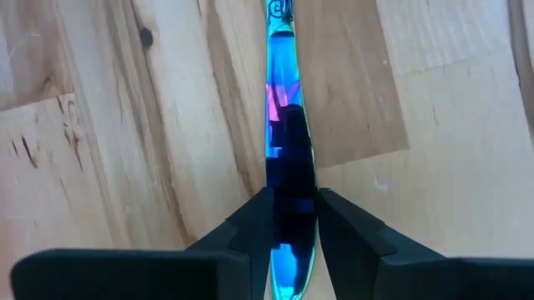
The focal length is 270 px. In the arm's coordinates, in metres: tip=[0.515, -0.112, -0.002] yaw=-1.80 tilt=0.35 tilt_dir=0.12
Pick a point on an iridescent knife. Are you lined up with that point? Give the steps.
Iridescent knife: pixel (285, 125)
Spot straight below the gripper: (294, 199)
Offset right in the image ≈ -0.003 m
Offset up in the image ≈ 0.029 m
Image right, in the arm's axes = (cos(yaw), sin(yaw)) = (cos(-1.80), sin(-1.80)) = (-0.227, -0.974)
Image up, in the arm's axes = (-sin(yaw), cos(yaw)) = (0.974, -0.227)
Move = offset right * image right + offset up * image up = -0.003 * (-0.227, -0.974) + 0.029 * (0.974, -0.227) = (0.029, -0.004) m
New position = tip + move = (0.515, -0.112) + (0.029, -0.004) = (0.544, -0.116) m
Distance to move = sqrt(0.029^2 + (-0.004)^2) = 0.029 m
Lined up (within 0.02 m)? 0.029 >= 0.02, so no
